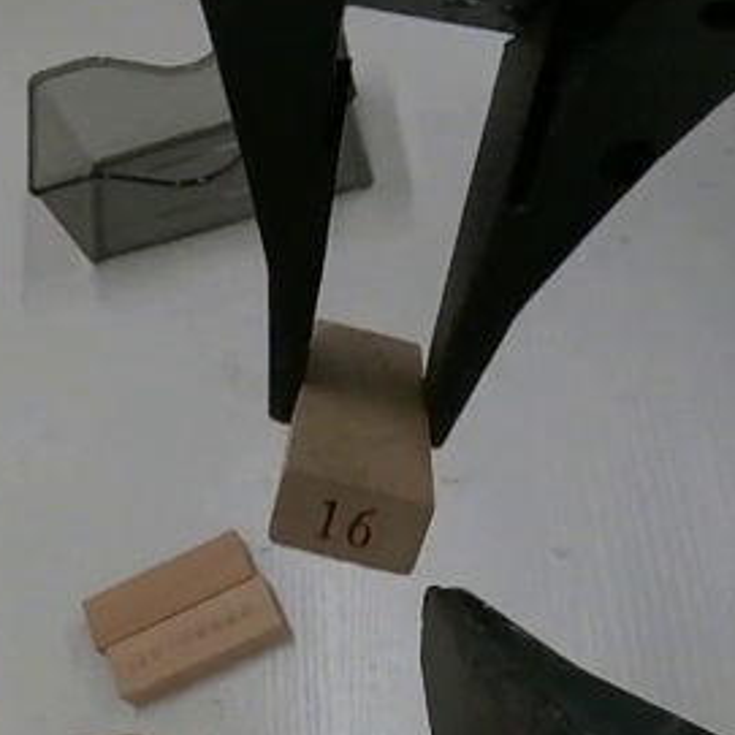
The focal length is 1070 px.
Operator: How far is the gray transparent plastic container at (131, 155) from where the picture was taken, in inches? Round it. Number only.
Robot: 23
